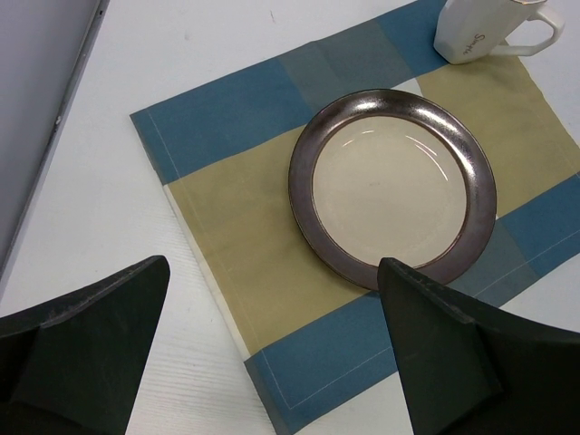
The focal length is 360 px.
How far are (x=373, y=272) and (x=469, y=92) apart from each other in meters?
0.261

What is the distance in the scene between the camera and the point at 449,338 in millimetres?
86

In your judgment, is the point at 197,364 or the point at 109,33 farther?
the point at 109,33

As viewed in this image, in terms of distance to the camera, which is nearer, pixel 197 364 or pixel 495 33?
pixel 197 364

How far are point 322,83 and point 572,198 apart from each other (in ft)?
1.063

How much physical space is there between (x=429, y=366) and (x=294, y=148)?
0.297 m

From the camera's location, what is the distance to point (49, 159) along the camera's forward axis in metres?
0.372

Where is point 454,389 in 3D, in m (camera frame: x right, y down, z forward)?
(0.040, 0.039, 0.083)

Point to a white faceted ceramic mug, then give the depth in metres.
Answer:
(480,31), 0.375 metres

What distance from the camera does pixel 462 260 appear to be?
1.177ft

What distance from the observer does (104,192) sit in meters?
0.367

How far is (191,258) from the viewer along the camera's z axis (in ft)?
1.179

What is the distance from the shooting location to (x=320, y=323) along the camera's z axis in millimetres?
354

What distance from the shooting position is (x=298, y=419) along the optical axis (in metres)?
0.334

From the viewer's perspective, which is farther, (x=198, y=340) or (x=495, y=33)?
(x=495, y=33)

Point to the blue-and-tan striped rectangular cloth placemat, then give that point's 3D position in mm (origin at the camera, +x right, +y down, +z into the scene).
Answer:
(236,236), at (-51, 13, 366)

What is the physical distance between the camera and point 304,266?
36.5 centimetres

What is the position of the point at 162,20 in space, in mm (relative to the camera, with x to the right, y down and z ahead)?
(-147, -242, 418)

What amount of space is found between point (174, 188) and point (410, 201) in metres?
0.253
